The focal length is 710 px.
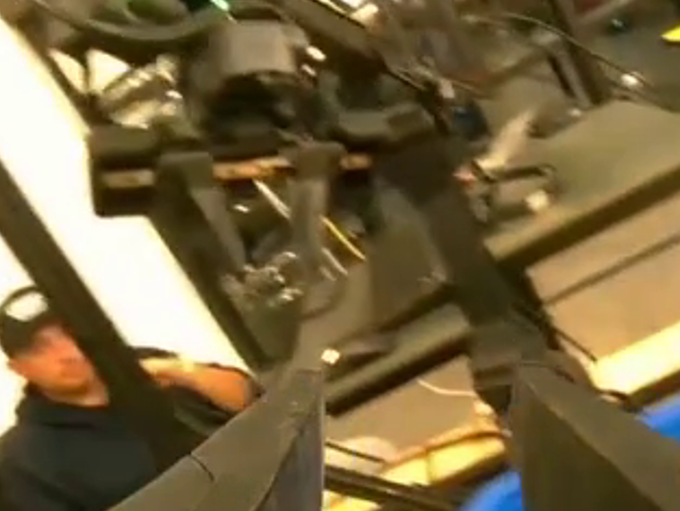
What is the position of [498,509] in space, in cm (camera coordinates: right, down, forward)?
(9.9, 15.8, 43.1)

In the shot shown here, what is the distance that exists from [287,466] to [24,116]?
3740 millimetres

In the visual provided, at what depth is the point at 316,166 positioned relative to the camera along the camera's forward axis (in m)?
0.435

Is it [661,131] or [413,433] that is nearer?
[413,433]

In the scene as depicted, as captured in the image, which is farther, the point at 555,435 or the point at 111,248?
the point at 111,248

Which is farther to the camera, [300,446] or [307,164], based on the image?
[307,164]

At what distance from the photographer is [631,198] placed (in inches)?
39.39

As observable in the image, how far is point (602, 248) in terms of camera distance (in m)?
3.224

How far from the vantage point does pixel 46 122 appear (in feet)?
11.432

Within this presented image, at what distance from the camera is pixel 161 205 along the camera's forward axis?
41.9 centimetres

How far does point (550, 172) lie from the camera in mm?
1125

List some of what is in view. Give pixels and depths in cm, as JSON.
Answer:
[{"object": "seated person", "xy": [66, 422], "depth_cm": 165.5}]

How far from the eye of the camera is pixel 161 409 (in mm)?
733

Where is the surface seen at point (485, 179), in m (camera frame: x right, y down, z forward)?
(0.254, -0.131, 1.227)

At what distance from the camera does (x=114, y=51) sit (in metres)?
0.439

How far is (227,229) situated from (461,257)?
1.079 feet

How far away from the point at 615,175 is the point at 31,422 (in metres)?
1.392

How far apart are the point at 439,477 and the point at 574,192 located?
49.4 cm
